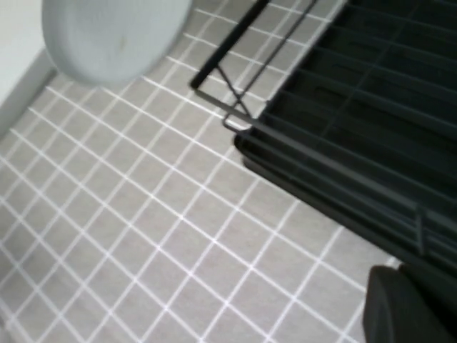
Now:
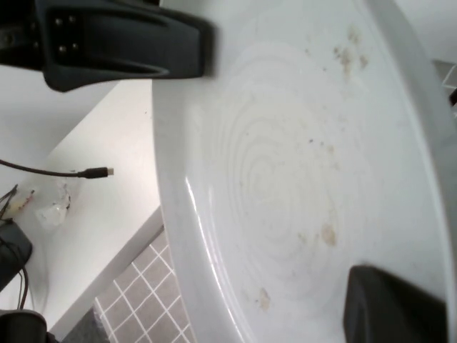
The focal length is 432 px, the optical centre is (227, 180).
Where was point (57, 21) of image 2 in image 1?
out of view
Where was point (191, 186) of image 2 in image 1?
out of view
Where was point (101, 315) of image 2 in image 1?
out of view
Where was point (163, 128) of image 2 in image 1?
out of view
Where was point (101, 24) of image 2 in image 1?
out of view
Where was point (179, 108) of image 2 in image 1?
out of view
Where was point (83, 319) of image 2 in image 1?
out of view
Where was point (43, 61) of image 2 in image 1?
out of view
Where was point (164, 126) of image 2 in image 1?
out of view
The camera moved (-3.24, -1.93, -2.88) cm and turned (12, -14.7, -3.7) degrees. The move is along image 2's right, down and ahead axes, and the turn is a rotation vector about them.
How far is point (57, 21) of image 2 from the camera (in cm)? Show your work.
Same point in image 1: out of view, so can't triangulate
Depth by eye ~ 18.2 cm
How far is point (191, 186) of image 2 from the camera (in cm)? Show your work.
Same point in image 1: out of view, so can't triangulate
Depth by eye ~ 26.4 cm
